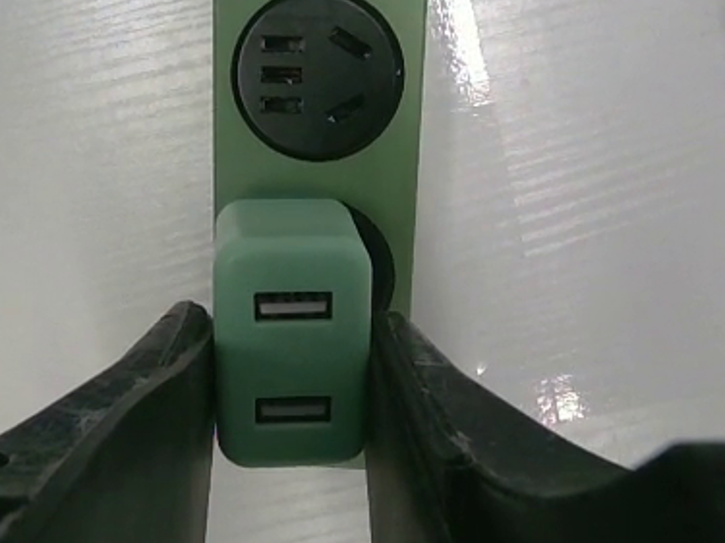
### Where along the depth axis is pixel (445, 292), counting from the camera?
(A) 21.7 inches
(B) 13.2 inches
(C) 8.0 inches
(C) 8.0 inches

### I need to know if pixel (118, 213) is closer than 3.2 inches to the camera.
(A) Yes
(B) No
(B) No

### Which sits further from the lens, pixel (406, 157) or pixel (120, 429)?
(A) pixel (120, 429)
(B) pixel (406, 157)
(B) pixel (406, 157)

### Tell me the distance from the viewpoint to pixel (124, 431).
(A) 3.1 inches
(B) 4.6 inches
(C) 6.6 inches
(A) 3.1 inches

### How long would a straight line from pixel (406, 157) to pixel (120, 429) be?
(A) 2.0 inches
(B) 4.0 inches
(B) 4.0 inches

### Find the distance between pixel (124, 431) and pixel (445, 292).
(A) 5.2 inches
(B) 8.2 inches
(A) 5.2 inches

